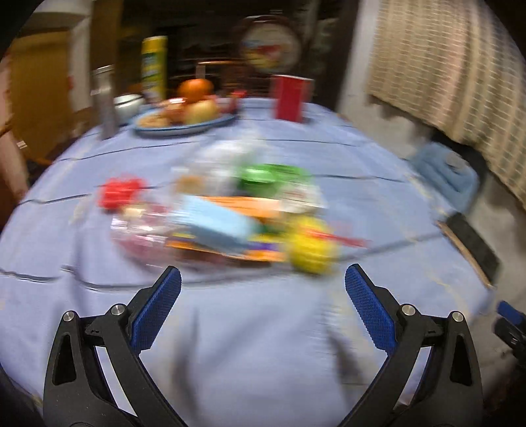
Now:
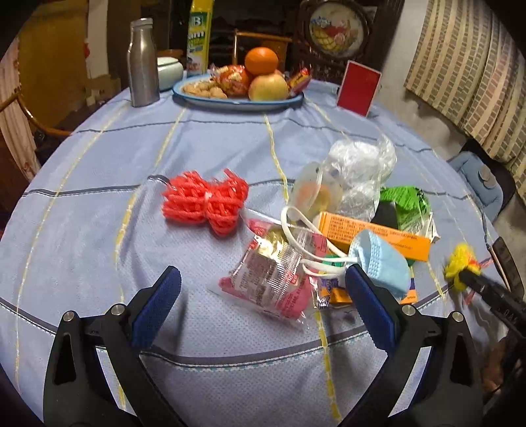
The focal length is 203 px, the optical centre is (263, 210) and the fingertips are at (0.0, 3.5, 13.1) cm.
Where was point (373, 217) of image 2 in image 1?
[232, 193]
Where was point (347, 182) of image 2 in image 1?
[206, 172]
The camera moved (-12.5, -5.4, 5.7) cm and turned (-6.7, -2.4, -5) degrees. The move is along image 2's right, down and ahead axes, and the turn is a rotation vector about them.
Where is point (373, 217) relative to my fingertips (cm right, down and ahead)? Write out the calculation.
Match in image 1: (232, 193)
Lens distortion: too large to triangulate
Depth by eye ≈ 17.2 cm
Right of the camera ≈ 10.4 cm
Down from the camera ≈ 0.7 cm
Offset = (right, down, depth) − fingertips = (10.4, 0.7, 17.2) − (0.0, 3.5, 13.1) = (10.4, -2.8, 4.1) cm
Would the fingertips close on that exact spot? no
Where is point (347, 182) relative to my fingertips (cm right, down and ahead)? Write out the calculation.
Match in image 1: (206, 172)
Lens distortion: small
Without the rotation = (206, 172) rotated by (6.7, 2.4, 5) degrees = (218, 143)
Shift in x = 218 − 347 = -129 px
Pixels from centre = 218 − 263 = -45 px
Depth = (focal length × move right − pixels from centre × move ahead) ÷ shift = (203 × (-12.5) − (-45) × 5.7) ÷ (-129) = (-2537.5 − (-256.5)) ÷ (-129) = -2281 ÷ (-129) = 17.7 cm
Right of the camera ≈ 7.8 cm
Down from the camera ≈ -2.6 cm
Offset = (right, down, depth) − fingertips = (7.8, -2.6, 17.7) − (0.0, 3.5, 13.1) = (7.8, -6.1, 4.6) cm
Would the fingertips close on that exact spot? no
